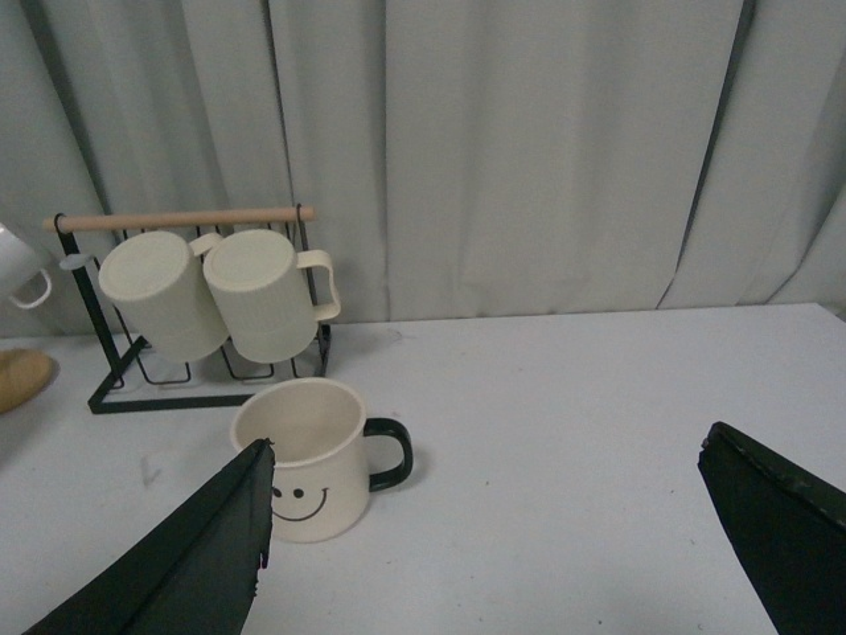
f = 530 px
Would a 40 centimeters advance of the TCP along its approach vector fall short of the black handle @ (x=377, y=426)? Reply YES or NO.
NO

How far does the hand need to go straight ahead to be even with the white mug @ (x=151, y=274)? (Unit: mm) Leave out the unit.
306

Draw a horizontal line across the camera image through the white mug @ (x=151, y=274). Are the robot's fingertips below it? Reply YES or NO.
YES

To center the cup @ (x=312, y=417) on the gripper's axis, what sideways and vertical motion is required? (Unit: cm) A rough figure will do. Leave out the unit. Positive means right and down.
(-10, 21)

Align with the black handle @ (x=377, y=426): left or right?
left

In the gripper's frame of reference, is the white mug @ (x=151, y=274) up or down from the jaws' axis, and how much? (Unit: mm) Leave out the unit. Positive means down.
106

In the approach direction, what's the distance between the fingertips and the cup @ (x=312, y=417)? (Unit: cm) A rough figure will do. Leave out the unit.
25

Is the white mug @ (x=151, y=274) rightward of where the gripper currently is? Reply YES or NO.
NO

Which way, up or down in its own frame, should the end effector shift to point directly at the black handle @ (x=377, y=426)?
down

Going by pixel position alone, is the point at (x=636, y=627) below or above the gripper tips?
below

